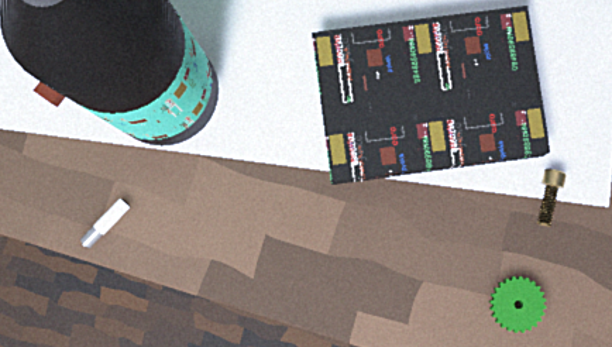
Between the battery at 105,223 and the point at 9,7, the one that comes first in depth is the point at 9,7.
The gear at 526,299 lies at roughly 28.3 inches from the camera.
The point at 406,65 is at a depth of 28.5 inches.
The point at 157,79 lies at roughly 22.4 inches from the camera.
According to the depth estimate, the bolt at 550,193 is 28.5 inches from the camera.
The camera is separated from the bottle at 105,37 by 19.7 inches.
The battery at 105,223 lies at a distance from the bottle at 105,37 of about 10.6 inches.
